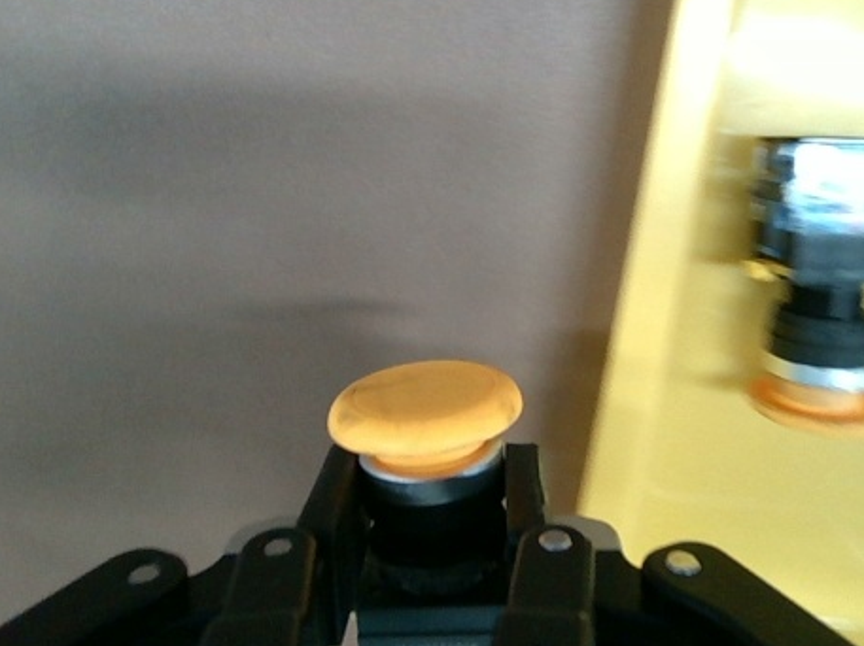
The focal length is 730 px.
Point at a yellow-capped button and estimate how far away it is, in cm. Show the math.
Pixel: (426, 420)
Edge pixels: (329, 420), (515, 420)
Size in the image = 515 − 329 = 186 px
Physical size ≈ 3.5 cm
Distance from the camera = focal length × physical size ÷ size in the image = 730 × 3.5 ÷ 186 = 13.7 cm
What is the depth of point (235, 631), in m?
0.089
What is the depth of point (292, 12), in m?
0.204
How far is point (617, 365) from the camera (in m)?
0.191
